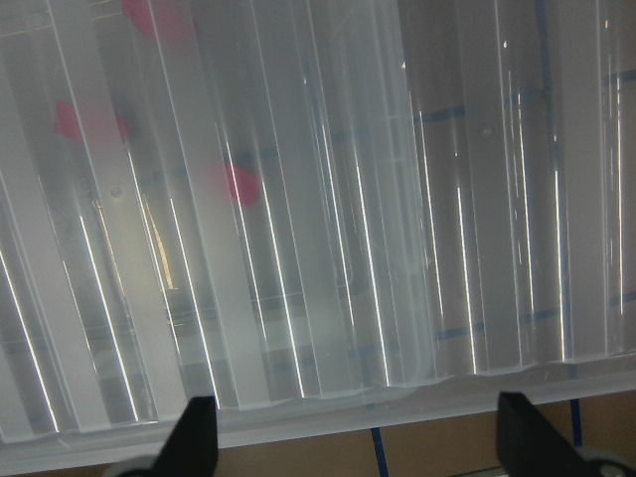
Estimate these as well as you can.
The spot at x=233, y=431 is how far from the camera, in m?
approx. 0.358 meters

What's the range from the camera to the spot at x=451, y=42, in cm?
approx. 29.7 centimeters

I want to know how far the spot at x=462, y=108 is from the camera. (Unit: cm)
approx. 30.6 centimeters

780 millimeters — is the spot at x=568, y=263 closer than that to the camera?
yes

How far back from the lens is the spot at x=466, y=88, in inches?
approx. 11.9 inches

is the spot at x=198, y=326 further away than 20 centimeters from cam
yes

